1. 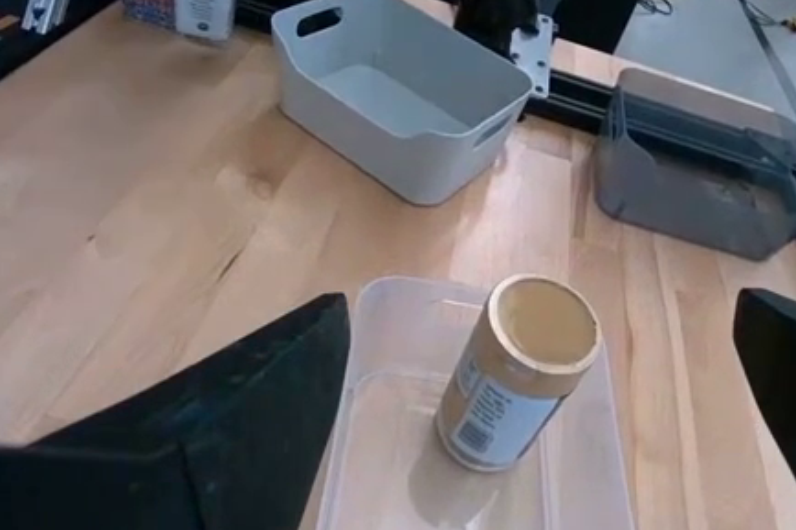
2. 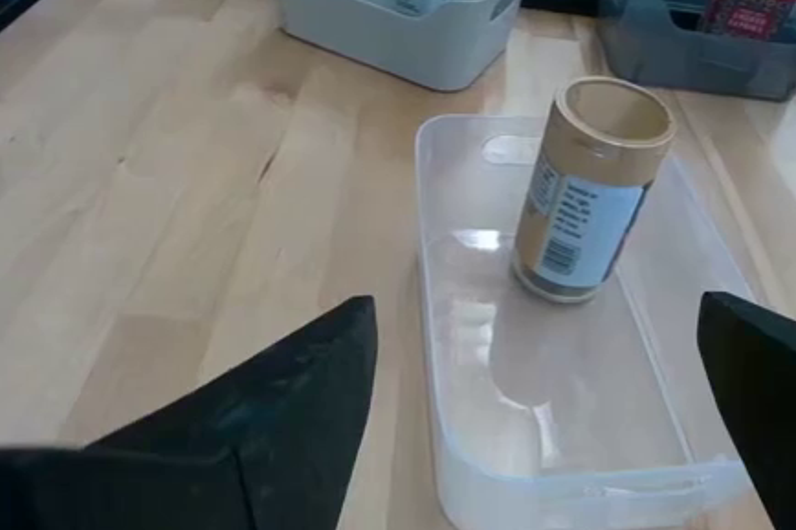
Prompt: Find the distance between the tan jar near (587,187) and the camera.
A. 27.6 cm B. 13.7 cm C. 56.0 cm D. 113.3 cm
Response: A

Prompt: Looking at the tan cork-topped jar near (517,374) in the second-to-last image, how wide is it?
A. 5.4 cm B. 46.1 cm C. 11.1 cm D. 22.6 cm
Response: A

